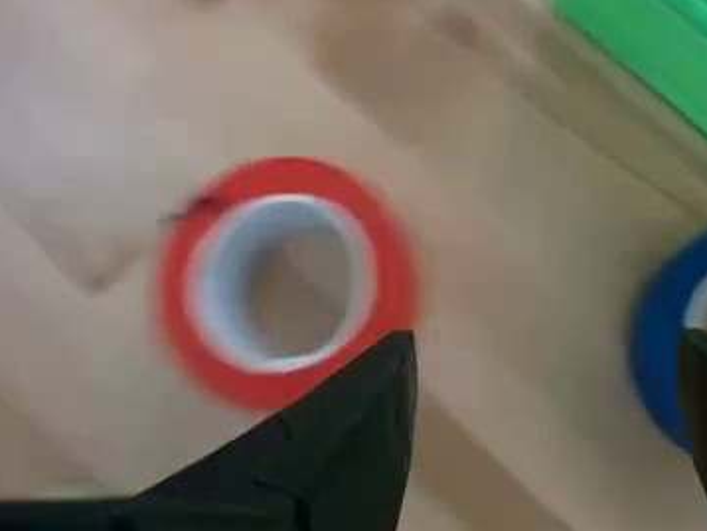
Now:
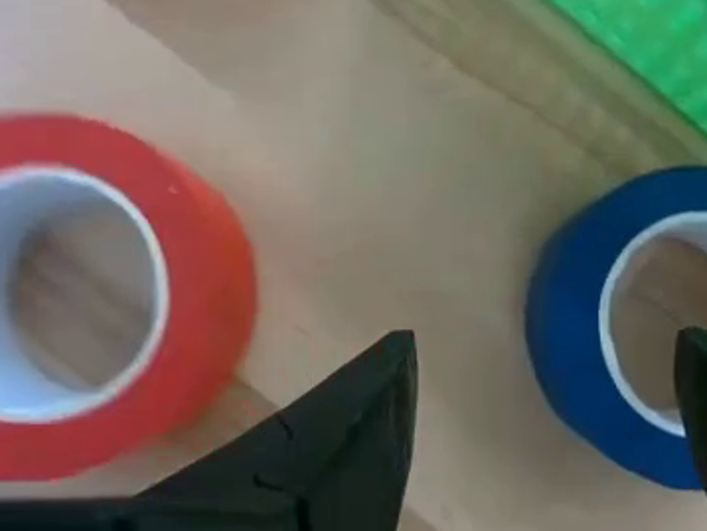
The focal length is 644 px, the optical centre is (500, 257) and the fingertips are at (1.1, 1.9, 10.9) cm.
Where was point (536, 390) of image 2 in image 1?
[637, 401]
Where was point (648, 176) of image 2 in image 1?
out of view
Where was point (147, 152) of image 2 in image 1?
[361, 190]
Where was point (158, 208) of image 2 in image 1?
[371, 227]
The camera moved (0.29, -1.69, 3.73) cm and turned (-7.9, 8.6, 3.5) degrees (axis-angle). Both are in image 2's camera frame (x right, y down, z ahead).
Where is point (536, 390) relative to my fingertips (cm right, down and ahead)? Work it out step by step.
Same point in image 1: (637, 401)
Lens distortion: small
With the camera's turn undone = (637, 401) rotated by (7.9, -8.6, -3.5) degrees = (542, 303)
Disparity in y = 303 - 390 = -87 px
Pixels from centre = 303 - 257 = 46 px
Depth = (focal length × move down - pixels from centre × move ahead) / disparity = (644 × (-1.69) - 46 × 3.73) / (-87) = (-1088.36 - 171.58) / (-87) = -1259.94 / (-87) = 14.5 cm
Right of the camera = (x - centre x) × depth / focal length = (536 - 500) × 14.5 / 644 = 0.8 cm
Down from the camera = (y - centre y) × depth / focal length = (390 - 257) × 14.5 / 644 = 3.0 cm
Offset = (right, down, depth) - fingertips = (0.8, 3.0, 14.5) - (1.1, 1.9, 10.9) = (-0.3, 1.1, 3.6) cm
Between the fingers? no
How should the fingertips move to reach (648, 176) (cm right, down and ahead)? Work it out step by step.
Same point in image 1: out of view, so can't triangulate
Estimated depth ≈ 13.1 cm
Right of the camera = (x - centre x) × depth / focal length = (648 - 500) × 13.1 / 644 = 3.0 cm
Down from the camera = (y - centre y) × depth / focal length = (176 - 257) × 13.1 / 644 = -1.6 cm
Offset = (right, down, depth) - fingertips = (3.0, -1.6, 13.1) - (1.1, 1.9, 10.9) = (1.9, -3.5, 2.2) cm
Between the fingers? no
